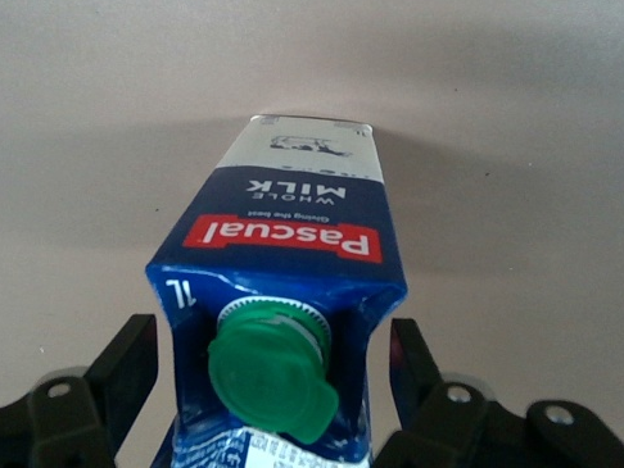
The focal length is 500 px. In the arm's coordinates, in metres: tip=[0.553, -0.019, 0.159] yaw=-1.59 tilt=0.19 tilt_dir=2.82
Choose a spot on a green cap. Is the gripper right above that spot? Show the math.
Green cap: at (270, 346)
Spot straight below the gripper: (273, 353)
Offset right in the picture ≈ 0.005 m
Offset up in the picture ≈ 0.031 m
Picture right, in the arm's axes = (cos(yaw), sin(yaw)) = (cos(-1.59), sin(-1.59)) = (-0.019, -1.000)
Picture up, in the arm's axes = (-sin(yaw), cos(yaw)) = (1.000, -0.019)
Move = offset right × picture right + offset up × picture up = 0.005 × (-0.019, -1.000) + 0.031 × (1.000, -0.019) = (0.031, -0.006) m
Goal = tip + move = (0.553, -0.019) + (0.031, -0.006) = (0.584, -0.025) m
Length of the move = √(0.031² + (-0.006)²) = 0.032 m
Lined up (within 0.02 m)? 0.032 ≥ 0.02, so no
